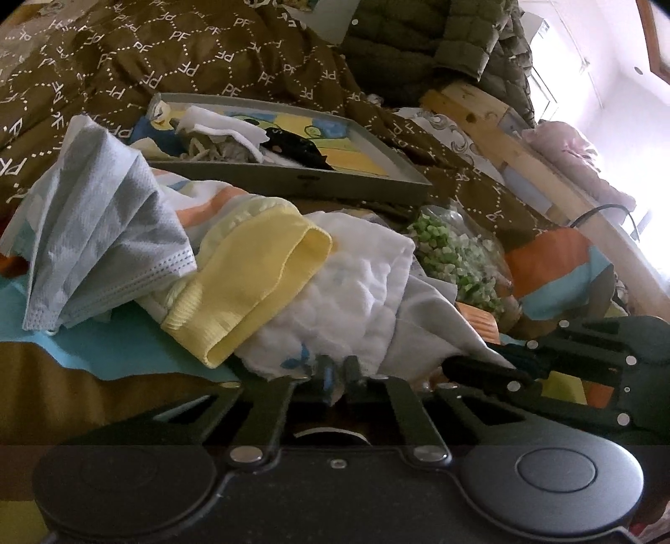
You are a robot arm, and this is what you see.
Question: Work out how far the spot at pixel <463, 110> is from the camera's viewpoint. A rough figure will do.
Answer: Approx. 25 inches.

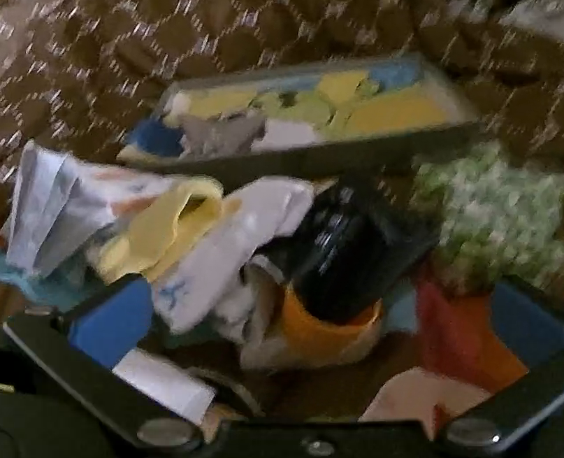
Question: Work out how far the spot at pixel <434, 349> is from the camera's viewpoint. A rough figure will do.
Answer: Approx. 12 inches.

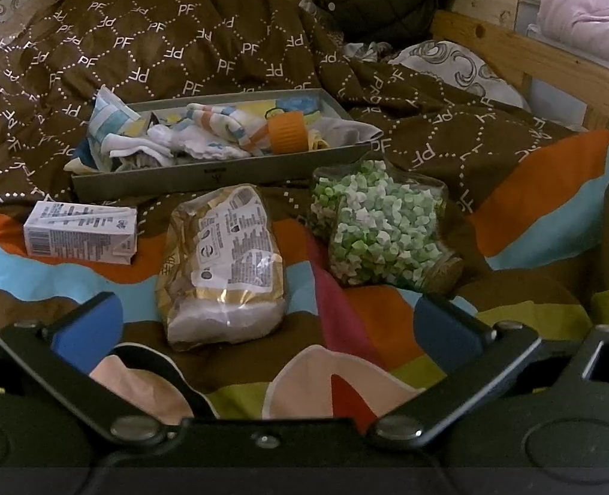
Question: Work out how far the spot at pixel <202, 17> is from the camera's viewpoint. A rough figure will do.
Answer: Approx. 29 inches.

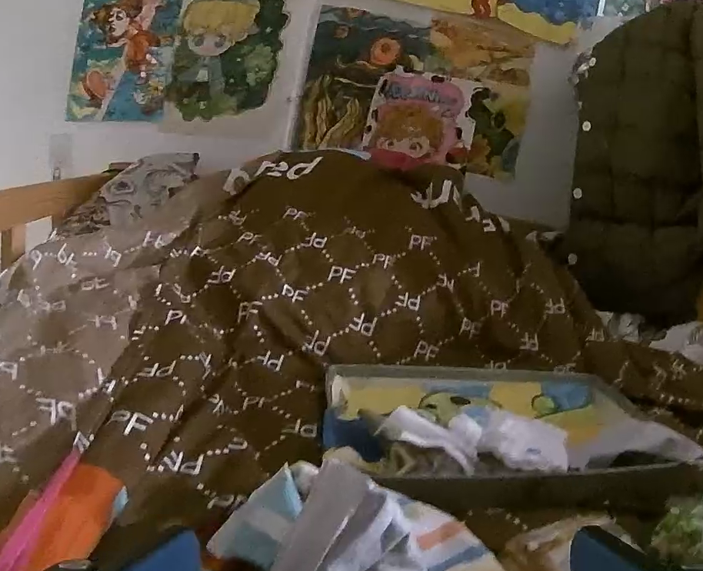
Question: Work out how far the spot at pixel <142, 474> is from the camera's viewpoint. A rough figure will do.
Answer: Approx. 14 inches.

